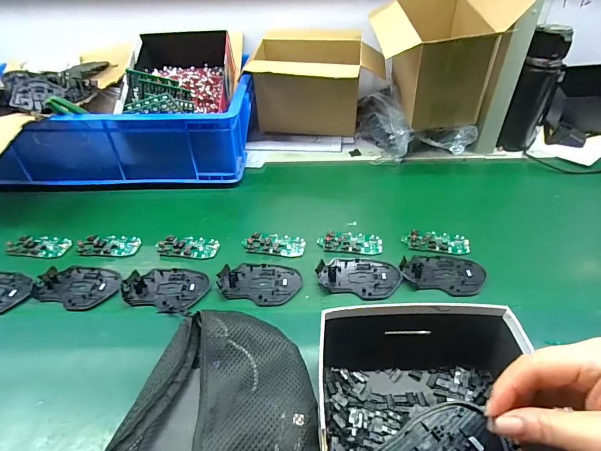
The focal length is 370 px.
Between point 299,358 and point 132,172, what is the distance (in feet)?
1.668

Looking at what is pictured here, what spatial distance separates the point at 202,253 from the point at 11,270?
0.278m

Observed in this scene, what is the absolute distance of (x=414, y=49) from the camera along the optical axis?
2.070ft

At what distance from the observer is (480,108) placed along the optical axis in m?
0.730

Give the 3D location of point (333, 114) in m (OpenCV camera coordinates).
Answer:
(0.073, -0.242, 0.808)

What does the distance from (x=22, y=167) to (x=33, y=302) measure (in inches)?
12.66

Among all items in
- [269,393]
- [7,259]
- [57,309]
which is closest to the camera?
[269,393]

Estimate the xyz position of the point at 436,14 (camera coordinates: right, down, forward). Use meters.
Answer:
(0.287, -0.445, 0.778)

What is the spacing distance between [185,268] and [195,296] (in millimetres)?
62

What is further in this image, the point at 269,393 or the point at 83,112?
the point at 83,112

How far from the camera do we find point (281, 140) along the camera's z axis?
86.6 cm

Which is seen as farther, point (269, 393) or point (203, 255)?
point (203, 255)

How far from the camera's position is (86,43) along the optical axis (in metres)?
1.011

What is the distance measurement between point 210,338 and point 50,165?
1.789 ft

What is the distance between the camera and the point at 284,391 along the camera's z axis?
0.367m

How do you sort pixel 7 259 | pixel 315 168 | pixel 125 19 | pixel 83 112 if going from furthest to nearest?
pixel 125 19, pixel 315 168, pixel 83 112, pixel 7 259

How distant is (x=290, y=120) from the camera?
818 millimetres

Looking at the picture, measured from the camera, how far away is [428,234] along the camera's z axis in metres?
0.589

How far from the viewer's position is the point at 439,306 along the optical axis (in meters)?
0.372

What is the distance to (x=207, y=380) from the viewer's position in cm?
36.8

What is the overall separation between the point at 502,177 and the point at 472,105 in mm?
171

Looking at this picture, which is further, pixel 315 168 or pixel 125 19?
pixel 125 19

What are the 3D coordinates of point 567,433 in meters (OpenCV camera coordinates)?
(0.154, 0.120, 0.213)
